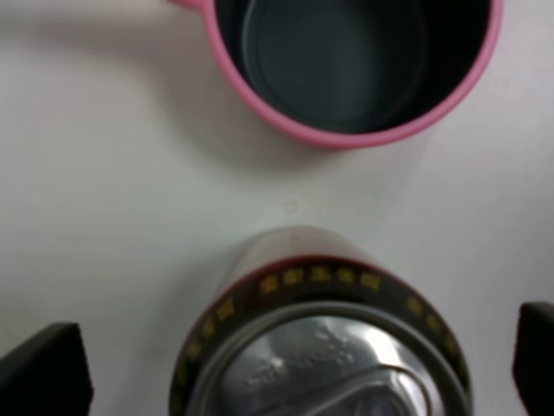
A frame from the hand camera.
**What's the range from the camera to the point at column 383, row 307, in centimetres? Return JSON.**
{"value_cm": 10.4}

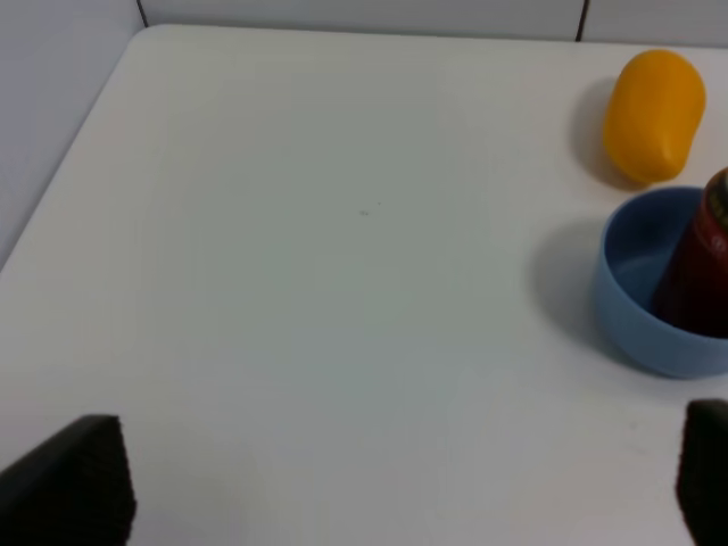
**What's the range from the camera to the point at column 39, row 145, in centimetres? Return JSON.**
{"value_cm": 51.2}

